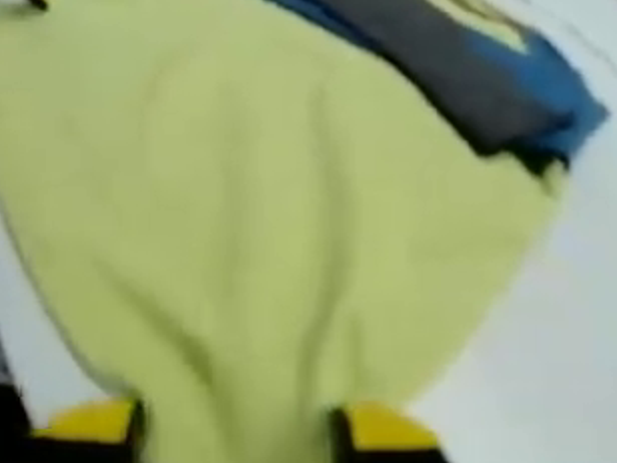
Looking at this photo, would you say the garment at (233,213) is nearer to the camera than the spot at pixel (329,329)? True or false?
false

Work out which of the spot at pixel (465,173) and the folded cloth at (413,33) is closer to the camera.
the spot at pixel (465,173)

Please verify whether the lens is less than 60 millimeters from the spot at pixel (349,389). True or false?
false

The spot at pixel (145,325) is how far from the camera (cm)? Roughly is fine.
around 13 centimeters

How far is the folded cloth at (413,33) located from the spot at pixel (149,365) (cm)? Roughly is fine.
around 26 centimeters

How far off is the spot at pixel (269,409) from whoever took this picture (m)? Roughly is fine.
around 0.12 meters

